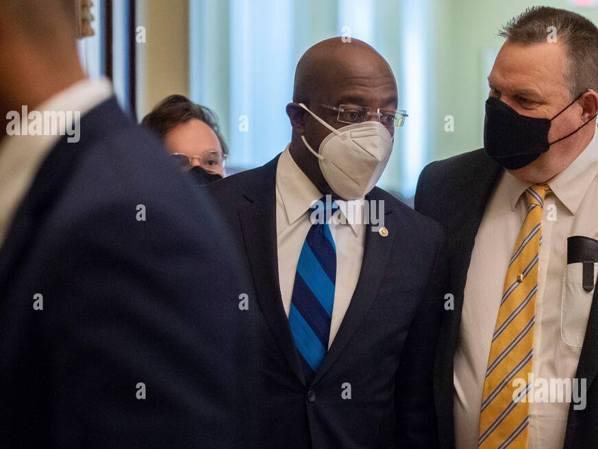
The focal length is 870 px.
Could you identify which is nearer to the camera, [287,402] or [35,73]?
[35,73]

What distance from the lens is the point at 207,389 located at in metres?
0.74

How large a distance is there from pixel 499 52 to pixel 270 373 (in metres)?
0.76

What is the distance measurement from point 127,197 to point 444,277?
1.07 metres

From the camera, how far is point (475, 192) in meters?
1.76

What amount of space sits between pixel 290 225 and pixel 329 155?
159 millimetres

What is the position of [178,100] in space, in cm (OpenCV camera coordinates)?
(-34, -35, 248)

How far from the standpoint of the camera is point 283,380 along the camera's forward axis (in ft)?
5.12

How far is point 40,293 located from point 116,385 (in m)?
0.09

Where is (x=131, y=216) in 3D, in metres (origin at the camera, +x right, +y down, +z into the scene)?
(-0.14, -0.01, 0.71)

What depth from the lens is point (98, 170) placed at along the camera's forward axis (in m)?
0.73

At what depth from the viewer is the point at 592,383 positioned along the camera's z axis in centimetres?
151

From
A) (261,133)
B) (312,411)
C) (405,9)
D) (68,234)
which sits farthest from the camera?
(405,9)

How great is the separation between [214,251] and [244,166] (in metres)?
2.69

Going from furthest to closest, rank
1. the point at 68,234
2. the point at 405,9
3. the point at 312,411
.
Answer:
the point at 405,9, the point at 312,411, the point at 68,234

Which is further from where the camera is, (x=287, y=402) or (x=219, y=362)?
(x=287, y=402)

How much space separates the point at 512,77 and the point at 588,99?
16 centimetres

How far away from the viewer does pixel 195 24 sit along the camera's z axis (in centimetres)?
300

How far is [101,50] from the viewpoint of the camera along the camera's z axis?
275cm

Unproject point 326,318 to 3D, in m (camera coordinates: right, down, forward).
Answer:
(0.05, 0.17, 1.58)

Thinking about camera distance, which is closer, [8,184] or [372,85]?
[8,184]

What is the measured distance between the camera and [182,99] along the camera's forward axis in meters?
2.48

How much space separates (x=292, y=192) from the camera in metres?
1.72
